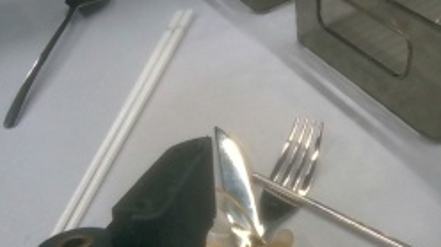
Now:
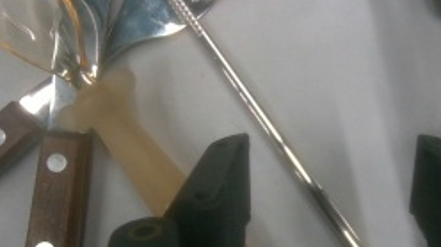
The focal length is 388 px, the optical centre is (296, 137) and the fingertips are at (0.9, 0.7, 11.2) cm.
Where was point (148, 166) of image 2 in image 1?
out of view
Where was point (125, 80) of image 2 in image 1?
[288, 234]
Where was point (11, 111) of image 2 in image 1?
out of view
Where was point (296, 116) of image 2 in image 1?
[387, 224]
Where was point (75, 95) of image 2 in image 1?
out of view
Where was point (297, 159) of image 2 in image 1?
[401, 244]
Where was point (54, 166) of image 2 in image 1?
out of view
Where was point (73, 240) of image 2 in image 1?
out of view
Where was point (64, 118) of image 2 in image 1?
out of view
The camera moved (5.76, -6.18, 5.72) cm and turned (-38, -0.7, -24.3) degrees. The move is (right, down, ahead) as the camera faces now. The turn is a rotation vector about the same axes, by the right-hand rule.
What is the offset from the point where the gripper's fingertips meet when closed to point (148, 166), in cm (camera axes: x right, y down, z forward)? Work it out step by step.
Same point in image 1: out of view, so can't triangulate
Depth ~ 11.9 cm
Right of the camera = (x - centre x) * depth / focal length = (148 - 296) * 11.9 / 388 = -4.5 cm
Down from the camera = (y - centre y) * depth / focal length = (166 - 137) * 11.9 / 388 = 0.9 cm
Offset = (right, down, depth) - fingertips = (-4.5, 0.9, 11.9) - (0.9, 0.7, 11.2) = (-5.4, 0.2, 0.7) cm
Would closing now pinch that exact spot? no
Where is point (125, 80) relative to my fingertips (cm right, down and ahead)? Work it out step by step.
Same point in image 1: (288, 234)
Lens distortion: small
With the camera's turn undone = (288, 234) rotated by (38, 0.7, 24.3) degrees = (309, -39)
Disparity in x = 309 - 125 = 184 px
Pixels from centre = 309 - 296 = 13 px
Depth = (focal length * move right - pixels from centre * move ahead) / disparity = (388 * 5.76 - 13 * 5.72) / 184 = (2234.88 - 74.36) / 184 = 2160.52 / 184 = 11.7 cm
Right of the camera = (x - centre x) * depth / focal length = (125 - 296) * 11.7 / 388 = -5.2 cm
Down from the camera = (y - centre y) * depth / focal length = (80 - 137) * 11.7 / 388 = -1.7 cm
Offset = (right, down, depth) - fingertips = (-5.2, -1.7, 11.7) - (0.9, 0.7, 11.2) = (-6.1, -2.4, 0.5) cm
Would closing now pinch that exact spot? no
